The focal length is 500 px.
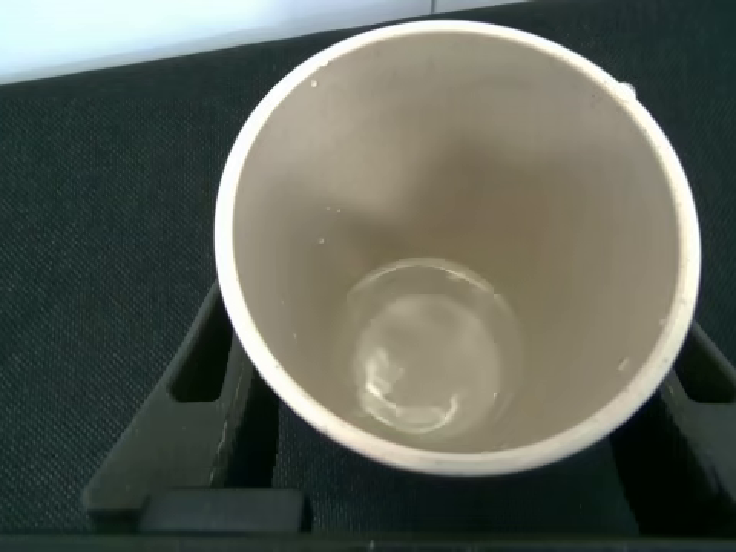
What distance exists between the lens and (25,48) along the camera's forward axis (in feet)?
0.72

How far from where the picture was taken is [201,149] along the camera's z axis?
20.2 cm

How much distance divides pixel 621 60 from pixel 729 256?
91 mm

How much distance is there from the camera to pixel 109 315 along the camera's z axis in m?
0.18

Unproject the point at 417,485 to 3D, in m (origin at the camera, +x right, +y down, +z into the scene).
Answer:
(0.016, 0.067, 0.157)

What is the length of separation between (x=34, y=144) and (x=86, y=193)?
0.04 metres

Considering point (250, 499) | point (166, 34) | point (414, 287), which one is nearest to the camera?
point (250, 499)

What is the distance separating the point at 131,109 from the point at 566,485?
0.722 ft

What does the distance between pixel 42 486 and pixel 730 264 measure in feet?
0.82

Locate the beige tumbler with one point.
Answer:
(457, 183)

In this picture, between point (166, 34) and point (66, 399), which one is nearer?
point (66, 399)

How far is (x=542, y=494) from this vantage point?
15.4 cm

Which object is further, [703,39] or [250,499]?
[703,39]

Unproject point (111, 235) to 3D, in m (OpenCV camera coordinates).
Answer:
(-0.098, -0.016, 0.193)

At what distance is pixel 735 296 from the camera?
16.9 cm

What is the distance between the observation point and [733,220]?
17.8 cm

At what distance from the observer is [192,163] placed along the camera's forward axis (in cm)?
20.1

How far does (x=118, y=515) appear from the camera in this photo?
0.07m
